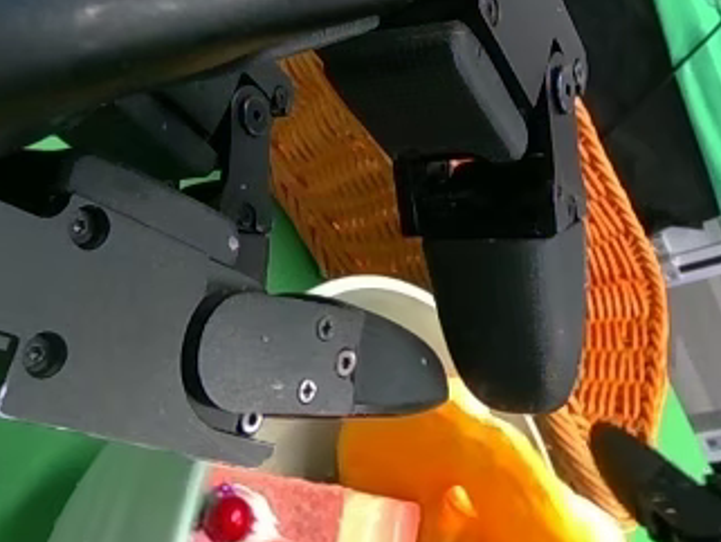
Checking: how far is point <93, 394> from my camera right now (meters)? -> Approximately 0.106 meters.
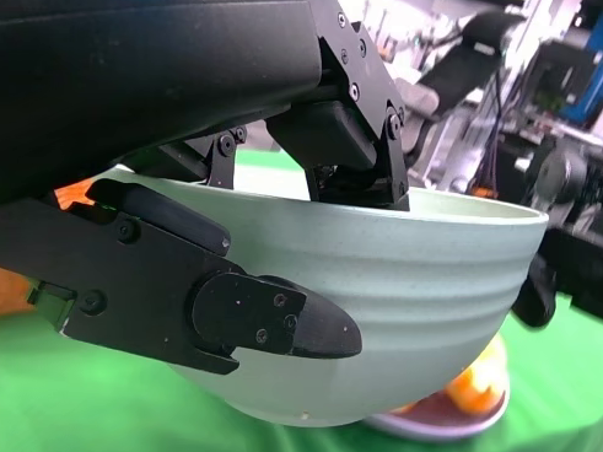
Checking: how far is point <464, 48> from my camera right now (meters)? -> Approximately 2.144 meters.
